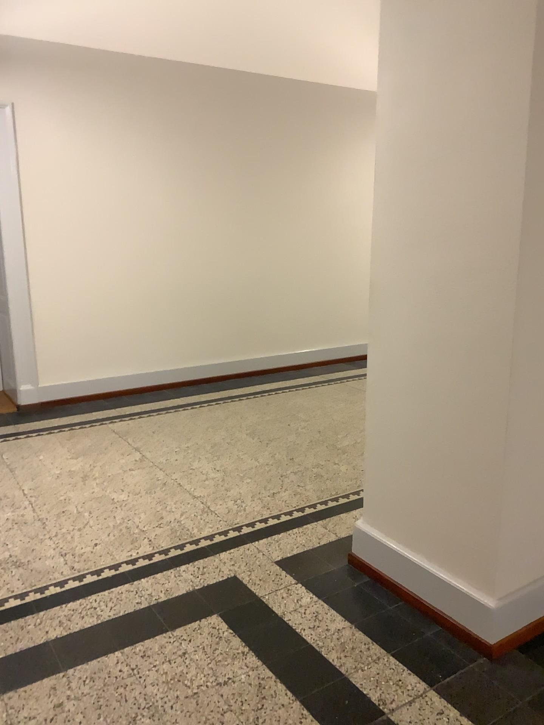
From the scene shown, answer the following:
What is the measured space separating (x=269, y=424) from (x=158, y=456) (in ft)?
3.37

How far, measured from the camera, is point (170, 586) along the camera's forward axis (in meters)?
2.60

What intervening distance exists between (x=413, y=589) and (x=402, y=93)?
1.94 metres

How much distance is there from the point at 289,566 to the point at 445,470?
909mm

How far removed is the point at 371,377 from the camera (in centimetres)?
255

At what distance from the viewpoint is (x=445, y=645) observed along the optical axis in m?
2.22

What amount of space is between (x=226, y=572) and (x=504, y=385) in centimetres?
148

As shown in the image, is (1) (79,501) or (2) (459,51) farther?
(1) (79,501)

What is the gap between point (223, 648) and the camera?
2.20 meters

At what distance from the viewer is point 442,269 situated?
2.18 m

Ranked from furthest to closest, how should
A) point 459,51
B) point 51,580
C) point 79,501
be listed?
point 79,501, point 51,580, point 459,51

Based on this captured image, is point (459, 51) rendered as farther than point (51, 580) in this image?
No

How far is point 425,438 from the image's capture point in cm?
235

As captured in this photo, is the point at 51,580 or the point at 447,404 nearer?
the point at 447,404

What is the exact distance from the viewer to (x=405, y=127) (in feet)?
7.45

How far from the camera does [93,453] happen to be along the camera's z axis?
4152mm

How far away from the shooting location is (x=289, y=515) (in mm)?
3244

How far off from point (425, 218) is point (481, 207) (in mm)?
262

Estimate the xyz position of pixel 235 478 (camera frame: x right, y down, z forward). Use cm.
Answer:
(-22, 77, 374)

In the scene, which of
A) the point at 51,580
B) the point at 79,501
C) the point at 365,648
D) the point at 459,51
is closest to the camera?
the point at 459,51

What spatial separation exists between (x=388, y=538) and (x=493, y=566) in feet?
1.67

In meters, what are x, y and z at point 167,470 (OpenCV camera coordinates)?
(-0.66, 0.74, 3.87)

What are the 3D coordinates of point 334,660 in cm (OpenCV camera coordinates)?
(22, 108, 214)
